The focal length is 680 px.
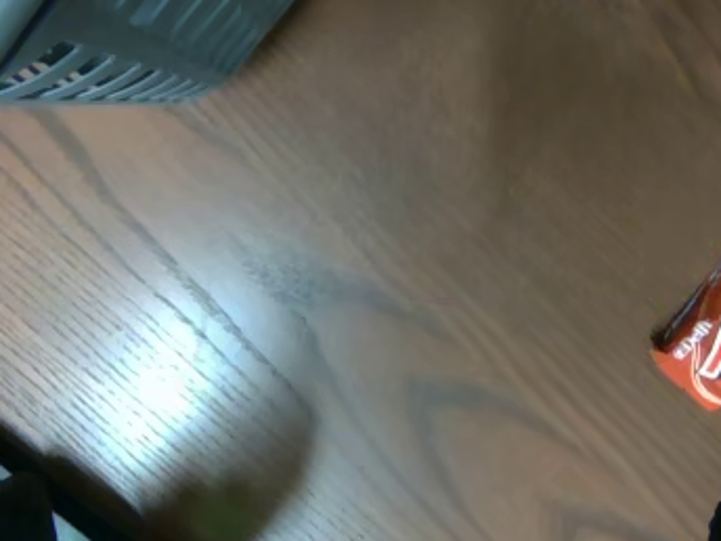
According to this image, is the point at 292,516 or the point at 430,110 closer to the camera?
the point at 430,110

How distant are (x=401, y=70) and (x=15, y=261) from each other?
0.230 m

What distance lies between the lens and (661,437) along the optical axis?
0.370m

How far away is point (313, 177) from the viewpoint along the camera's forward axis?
1.182ft

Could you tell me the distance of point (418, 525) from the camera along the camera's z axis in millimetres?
381

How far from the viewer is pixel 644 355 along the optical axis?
0.365 meters

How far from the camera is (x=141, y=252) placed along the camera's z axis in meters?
0.368

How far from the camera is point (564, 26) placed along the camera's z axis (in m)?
0.347

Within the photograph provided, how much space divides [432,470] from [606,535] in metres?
0.106

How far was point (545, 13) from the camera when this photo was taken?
34.7 cm

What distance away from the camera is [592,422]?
14.59 inches

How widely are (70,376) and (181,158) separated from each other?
13.5 centimetres

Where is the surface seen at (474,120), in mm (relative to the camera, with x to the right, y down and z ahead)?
(60, -78, 354)

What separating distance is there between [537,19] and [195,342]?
0.248 meters

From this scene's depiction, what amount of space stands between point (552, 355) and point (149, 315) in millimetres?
219

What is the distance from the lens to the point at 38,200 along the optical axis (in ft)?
1.203

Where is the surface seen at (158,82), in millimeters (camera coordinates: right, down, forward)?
(-77, -72, 262)

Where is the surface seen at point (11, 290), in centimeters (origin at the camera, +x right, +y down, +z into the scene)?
(-18.9, 1.1, 37.3)

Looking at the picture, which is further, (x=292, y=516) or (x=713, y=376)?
(x=292, y=516)

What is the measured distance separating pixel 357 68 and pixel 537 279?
146mm
